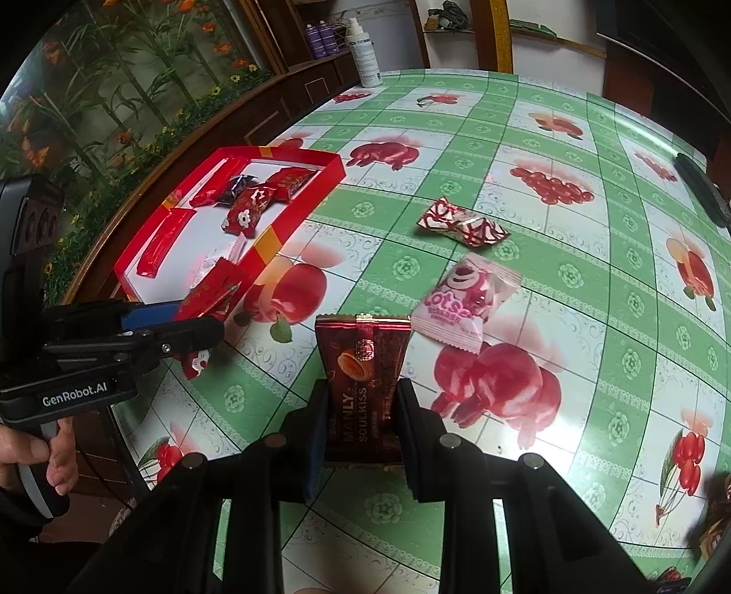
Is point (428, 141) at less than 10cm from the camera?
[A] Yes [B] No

B

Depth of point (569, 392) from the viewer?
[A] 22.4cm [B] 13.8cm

B

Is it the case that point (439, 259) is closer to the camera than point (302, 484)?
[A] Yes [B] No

B

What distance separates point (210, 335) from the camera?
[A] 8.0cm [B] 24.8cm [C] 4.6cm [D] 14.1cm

D

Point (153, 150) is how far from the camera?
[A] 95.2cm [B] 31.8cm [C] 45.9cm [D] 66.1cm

D

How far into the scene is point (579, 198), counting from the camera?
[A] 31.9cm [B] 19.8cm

B

